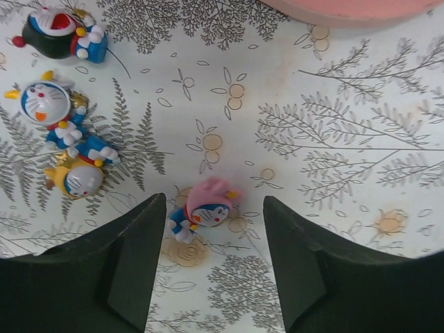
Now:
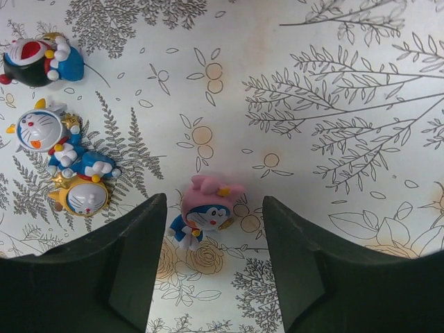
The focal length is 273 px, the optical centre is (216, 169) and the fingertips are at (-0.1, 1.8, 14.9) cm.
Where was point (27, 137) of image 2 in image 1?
[32, 107]
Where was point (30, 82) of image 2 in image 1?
[47, 52]
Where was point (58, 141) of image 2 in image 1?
[63, 118]
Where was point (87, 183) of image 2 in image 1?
[89, 166]
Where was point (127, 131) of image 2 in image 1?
[138, 123]
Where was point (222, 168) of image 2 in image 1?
[223, 173]
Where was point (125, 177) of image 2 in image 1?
[123, 166]
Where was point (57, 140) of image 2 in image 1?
[63, 117]
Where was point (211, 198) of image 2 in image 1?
[219, 199]
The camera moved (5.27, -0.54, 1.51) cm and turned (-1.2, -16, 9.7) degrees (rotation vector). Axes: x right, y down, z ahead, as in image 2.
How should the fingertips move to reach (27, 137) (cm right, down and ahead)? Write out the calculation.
In image 1: (32, 107)
Lens distortion: small
With the camera's turn undone = (32, 107) rotated by (1.2, 16, -9.7) degrees = (120, 131)
Disparity in x = 120 - 27 = 93 px
Pixels from centre = 120 - 216 = -96 px
Depth = (focal length × move right - pixels from centre × move ahead) / disparity = (273 × 5.27 - (-96) × 1.51) / 93 = (1438.71 - (-144.96)) / 93 = 1583.67 / 93 = 17.0 cm
Right of the camera ≈ -12.0 cm
Down from the camera ≈ -2.0 cm
From the fingertips = (right, down, depth) - fingertips = (-12.0, -2.0, 17.0) - (-0.1, 1.8, 14.9) = (-11.9, -3.8, 2.1) cm
Between the fingers? no
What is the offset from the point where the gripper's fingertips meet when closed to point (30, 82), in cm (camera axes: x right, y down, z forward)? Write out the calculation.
In image 1: (47, 52)
Lens distortion: small
With the camera's turn undone = (47, 52) rotated by (1.2, 16, -9.7) degrees = (123, 81)
Disparity in x = 123 - 30 = 93 px
Pixels from centre = 123 - 216 = -93 px
Depth = (focal length × move right - pixels from centre × move ahead) / disparity = (273 × 5.27 - (-93) × 1.51) / 93 = (1438.71 - (-140.43)) / 93 = 1579.14 / 93 = 17.0 cm
Right of the camera = (x - centre x) × depth / focal length = (30 - 216) × 17.0 / 273 = -11.6 cm
Down from the camera = (y - centre y) × depth / focal length = (82 - 169) × 17.0 / 273 = -5.4 cm
From the fingertips = (right, down, depth) - fingertips = (-11.6, -5.4, 17.0) - (-0.1, 1.8, 14.9) = (-11.5, -7.2, 2.1) cm
Between the fingers? no
